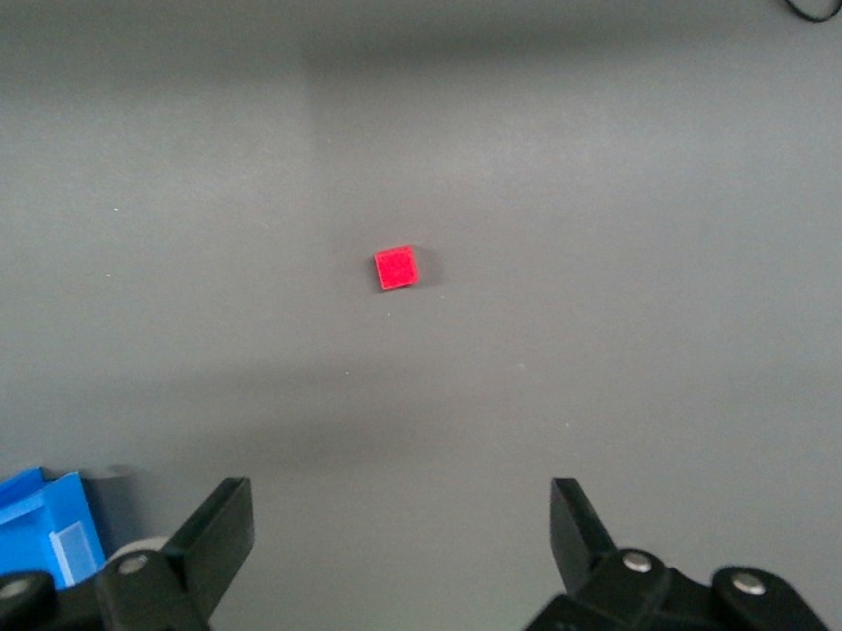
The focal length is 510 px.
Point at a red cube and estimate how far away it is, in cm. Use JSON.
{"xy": [396, 268], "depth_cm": 51.6}
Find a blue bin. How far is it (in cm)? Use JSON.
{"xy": [40, 527], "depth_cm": 52.0}
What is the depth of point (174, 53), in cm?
49.9
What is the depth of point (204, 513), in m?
0.127
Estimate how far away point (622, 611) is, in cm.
8.9
